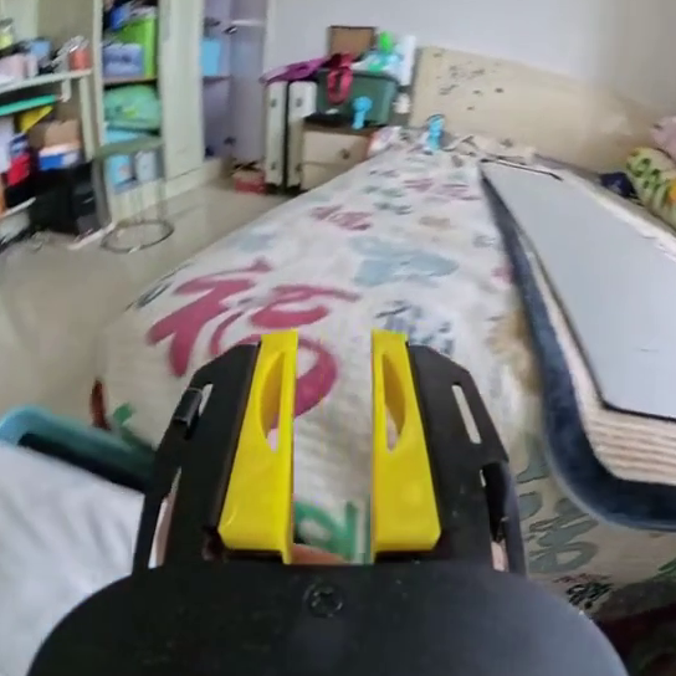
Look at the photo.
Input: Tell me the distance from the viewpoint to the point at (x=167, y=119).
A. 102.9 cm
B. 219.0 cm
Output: B.
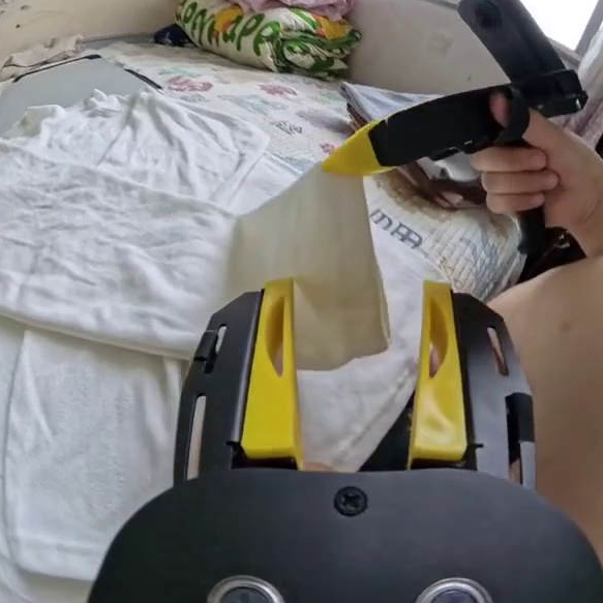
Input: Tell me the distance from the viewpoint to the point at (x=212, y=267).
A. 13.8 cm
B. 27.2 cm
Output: B.
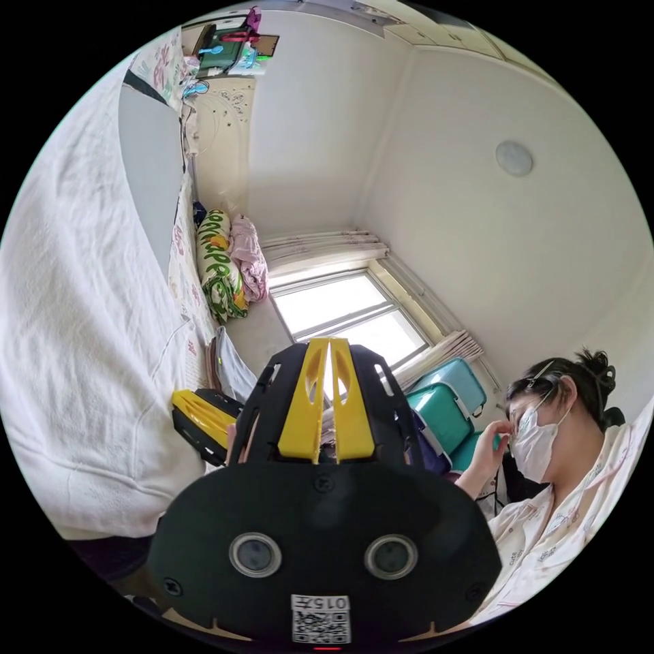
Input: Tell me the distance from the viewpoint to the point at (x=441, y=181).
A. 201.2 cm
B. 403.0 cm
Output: A.
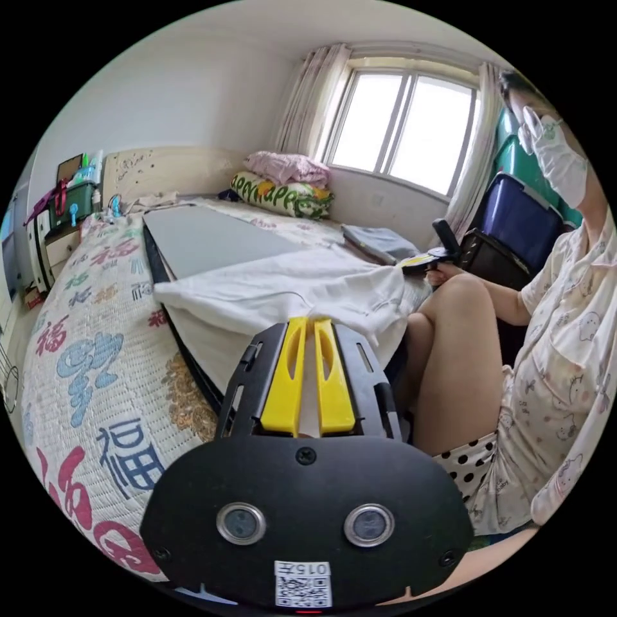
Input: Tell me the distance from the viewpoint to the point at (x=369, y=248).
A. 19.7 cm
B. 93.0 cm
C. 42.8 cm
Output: B.
